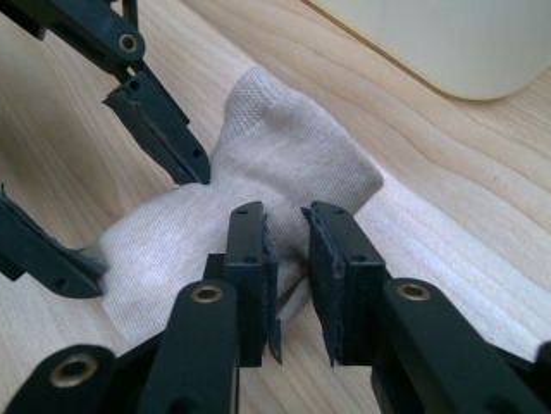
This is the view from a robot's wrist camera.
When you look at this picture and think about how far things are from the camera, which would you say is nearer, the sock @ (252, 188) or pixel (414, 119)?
sock @ (252, 188)
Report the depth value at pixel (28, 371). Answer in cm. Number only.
12.0
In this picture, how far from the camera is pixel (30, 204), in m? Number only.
0.146
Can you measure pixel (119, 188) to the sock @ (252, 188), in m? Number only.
0.077
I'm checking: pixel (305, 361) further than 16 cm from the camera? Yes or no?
No
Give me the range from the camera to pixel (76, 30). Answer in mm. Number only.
99
